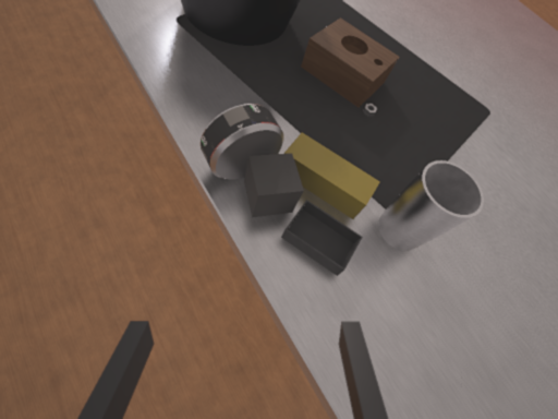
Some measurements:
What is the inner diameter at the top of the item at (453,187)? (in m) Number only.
0.057
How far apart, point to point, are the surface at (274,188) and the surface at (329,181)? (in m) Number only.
0.069
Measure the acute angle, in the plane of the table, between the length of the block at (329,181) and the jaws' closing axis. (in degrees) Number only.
32
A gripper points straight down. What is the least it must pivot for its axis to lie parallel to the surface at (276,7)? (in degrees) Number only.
14
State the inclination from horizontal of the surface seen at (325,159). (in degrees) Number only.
0
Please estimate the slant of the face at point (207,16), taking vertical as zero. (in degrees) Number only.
14
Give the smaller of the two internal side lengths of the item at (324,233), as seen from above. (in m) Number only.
0.042
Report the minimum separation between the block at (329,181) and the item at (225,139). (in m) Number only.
0.005
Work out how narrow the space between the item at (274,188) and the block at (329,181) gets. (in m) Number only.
0.005
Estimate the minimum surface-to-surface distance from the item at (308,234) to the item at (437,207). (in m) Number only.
0.034
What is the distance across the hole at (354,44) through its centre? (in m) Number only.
0.041
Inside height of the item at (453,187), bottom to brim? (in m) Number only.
0.091
